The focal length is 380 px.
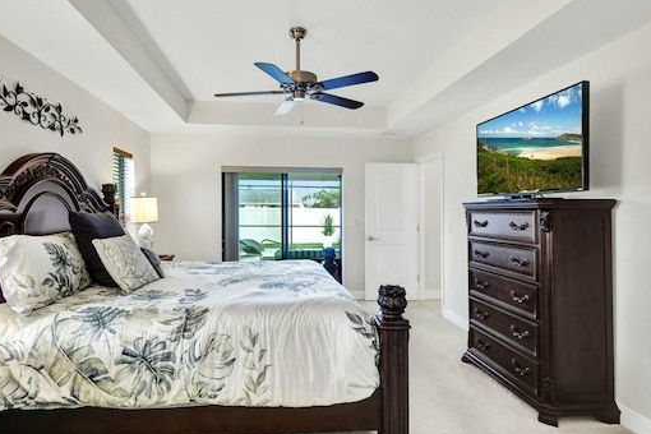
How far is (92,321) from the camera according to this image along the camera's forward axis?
1732mm

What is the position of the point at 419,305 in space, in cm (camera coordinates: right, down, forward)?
(125, 120, 526)

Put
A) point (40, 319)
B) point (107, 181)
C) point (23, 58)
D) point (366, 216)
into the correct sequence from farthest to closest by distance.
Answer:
point (366, 216), point (107, 181), point (23, 58), point (40, 319)

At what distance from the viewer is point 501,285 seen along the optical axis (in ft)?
9.44

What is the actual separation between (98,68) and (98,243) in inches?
53.2

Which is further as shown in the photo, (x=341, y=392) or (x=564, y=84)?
(x=564, y=84)

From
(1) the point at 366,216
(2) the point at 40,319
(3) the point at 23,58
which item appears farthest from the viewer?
(1) the point at 366,216

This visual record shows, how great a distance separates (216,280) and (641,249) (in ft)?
8.53

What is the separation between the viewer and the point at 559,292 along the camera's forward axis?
7.93ft

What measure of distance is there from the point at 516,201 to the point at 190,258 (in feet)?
13.1

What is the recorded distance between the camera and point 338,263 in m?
5.59

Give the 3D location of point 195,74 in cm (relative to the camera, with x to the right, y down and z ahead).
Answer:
(-127, -139, 361)

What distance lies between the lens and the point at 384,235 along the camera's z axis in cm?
539

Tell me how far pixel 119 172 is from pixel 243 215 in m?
1.76

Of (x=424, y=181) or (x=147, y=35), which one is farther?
(x=424, y=181)

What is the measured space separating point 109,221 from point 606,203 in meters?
3.24

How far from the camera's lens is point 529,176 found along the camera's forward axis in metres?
2.81

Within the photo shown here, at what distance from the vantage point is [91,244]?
2.31 metres

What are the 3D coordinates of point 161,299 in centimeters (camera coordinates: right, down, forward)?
(-91, 46, 203)

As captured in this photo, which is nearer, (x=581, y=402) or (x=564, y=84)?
(x=581, y=402)

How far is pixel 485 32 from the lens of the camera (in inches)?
109

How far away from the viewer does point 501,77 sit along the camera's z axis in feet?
10.2

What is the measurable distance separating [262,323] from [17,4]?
207 centimetres
